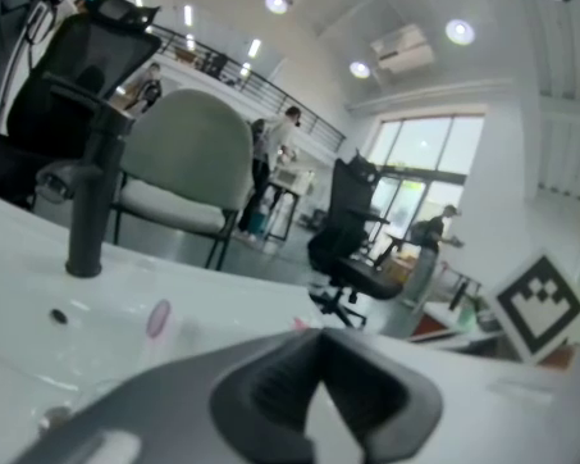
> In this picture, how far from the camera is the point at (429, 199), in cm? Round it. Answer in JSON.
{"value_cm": 342}
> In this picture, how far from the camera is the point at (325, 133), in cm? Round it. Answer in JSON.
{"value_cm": 540}
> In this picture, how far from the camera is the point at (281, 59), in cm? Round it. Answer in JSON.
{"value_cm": 430}
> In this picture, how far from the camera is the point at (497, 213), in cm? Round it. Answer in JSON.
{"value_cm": 193}
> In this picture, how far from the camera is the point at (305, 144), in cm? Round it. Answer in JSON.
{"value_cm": 510}
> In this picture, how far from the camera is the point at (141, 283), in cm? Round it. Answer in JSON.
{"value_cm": 21}
